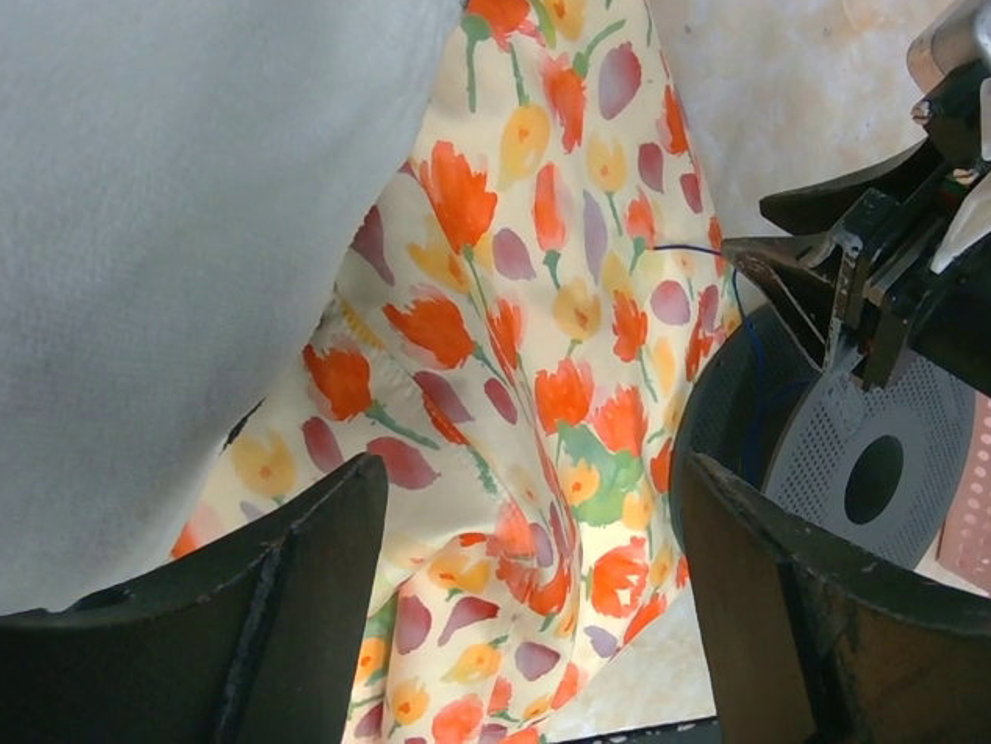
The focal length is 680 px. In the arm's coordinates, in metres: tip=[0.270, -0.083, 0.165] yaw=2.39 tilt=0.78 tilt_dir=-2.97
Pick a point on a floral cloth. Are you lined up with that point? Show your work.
Floral cloth: pixel (518, 338)
Going straight down, the gripper lands at: (392, 365)
Error right in the image ~ 0.076 m
Error up in the image ~ -0.010 m (as if seen from straight overhead; perspective puts the point's pixel above the landing spot)
Image right, in the arm's axes = (cos(yaw), sin(yaw)) = (cos(2.39), sin(2.39)) = (-0.731, 0.683)
Image up, in the arm's axes = (-sin(yaw), cos(yaw)) = (-0.683, -0.731)
Move = error right * image right + error up * image up = 0.076 * (-0.731, 0.683) + (-0.010) * (-0.683, -0.731) = (-0.049, 0.059) m
Goal = tip + move = (0.270, -0.083) + (-0.049, 0.059) = (0.221, -0.024) m
Length of the move = sqrt((-0.049)**2 + 0.059**2) = 0.077 m
Lined up (within 0.02 m)? 0.077 >= 0.02, so no
